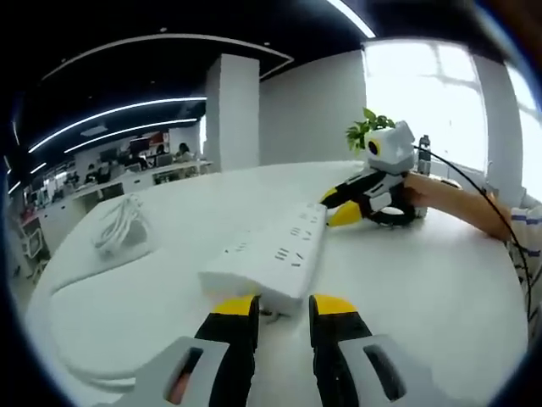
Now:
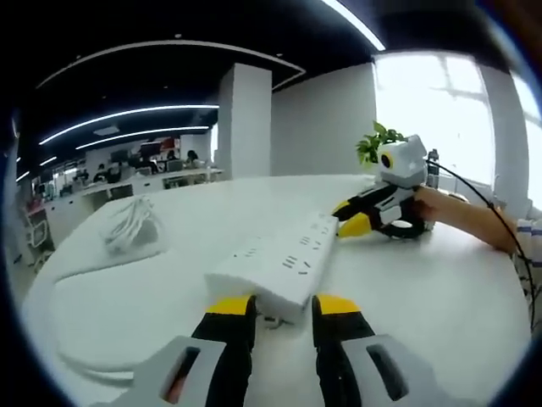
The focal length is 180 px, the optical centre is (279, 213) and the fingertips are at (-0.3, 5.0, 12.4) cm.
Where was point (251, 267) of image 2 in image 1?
[243, 262]
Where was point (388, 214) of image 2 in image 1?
[378, 201]
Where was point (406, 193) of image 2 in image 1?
[395, 180]
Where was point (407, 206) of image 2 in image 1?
[397, 193]
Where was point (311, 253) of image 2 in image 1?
[302, 243]
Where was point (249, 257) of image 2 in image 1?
[240, 251]
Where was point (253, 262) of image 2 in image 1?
[245, 257]
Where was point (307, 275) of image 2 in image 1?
[300, 267]
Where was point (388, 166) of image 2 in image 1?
[375, 153]
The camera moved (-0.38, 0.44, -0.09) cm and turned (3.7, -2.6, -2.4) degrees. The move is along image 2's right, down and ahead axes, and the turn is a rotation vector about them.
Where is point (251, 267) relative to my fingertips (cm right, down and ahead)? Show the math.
Same point in image 1: (243, 262)
Lens distortion: small
Without the rotation = (243, 262) rotated by (-3.7, 2.6, 2.4) degrees = (249, 273)
Disparity in y = 273 - 267 = 6 px, too small to triangulate
Depth ≈ 13.1 cm
Right of the camera ≈ -2.2 cm
Down from the camera ≈ 4.1 cm
From the fingertips = (right, down, depth) - fingertips = (-2.2, 4.1, 13.1) - (-0.3, 5.0, 12.4) = (-1.9, -0.9, 0.7) cm
Between the fingers? maybe
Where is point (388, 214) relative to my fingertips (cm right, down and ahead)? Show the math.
Same point in image 1: (378, 201)
Lens distortion: too large to triangulate
Depth ≈ 22.9 cm
Right of the camera ≈ 16.0 cm
Down from the camera ≈ 0.2 cm
From the fingertips = (right, down, depth) - fingertips = (16.0, 0.2, 22.9) - (-0.3, 5.0, 12.4) = (16.3, -4.8, 10.5) cm
Between the fingers? no
